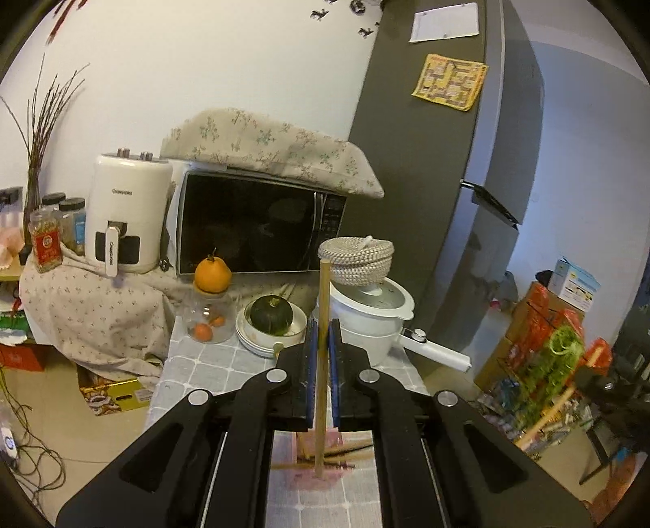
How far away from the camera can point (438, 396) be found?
0.064m

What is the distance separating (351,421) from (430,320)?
71.1 cm

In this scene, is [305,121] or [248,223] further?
[305,121]

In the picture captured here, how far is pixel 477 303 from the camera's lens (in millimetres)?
969

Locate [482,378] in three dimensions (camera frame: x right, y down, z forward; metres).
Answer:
(0.810, 0.578, 1.005)

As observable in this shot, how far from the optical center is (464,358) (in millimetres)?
519

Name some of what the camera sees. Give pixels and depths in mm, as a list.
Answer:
- floral-print cloth (268, 146): 506 mm
- orange fruit (212, 274): 475 mm
- dark-green squash (271, 315): 542 mm

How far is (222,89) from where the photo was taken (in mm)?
639

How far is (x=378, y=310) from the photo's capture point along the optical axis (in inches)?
19.89

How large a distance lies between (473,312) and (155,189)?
128.1cm

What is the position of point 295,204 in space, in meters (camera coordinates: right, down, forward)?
(-0.074, -0.158, 0.629)

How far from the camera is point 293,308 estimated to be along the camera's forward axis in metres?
0.619

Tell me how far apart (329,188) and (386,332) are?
0.397m

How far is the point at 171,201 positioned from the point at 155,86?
1.380 feet

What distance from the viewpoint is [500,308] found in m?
2.120

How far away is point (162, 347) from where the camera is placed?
546 mm

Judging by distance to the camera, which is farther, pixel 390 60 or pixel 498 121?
pixel 390 60

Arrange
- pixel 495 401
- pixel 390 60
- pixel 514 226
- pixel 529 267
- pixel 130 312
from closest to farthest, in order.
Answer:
pixel 130 312
pixel 495 401
pixel 390 60
pixel 514 226
pixel 529 267
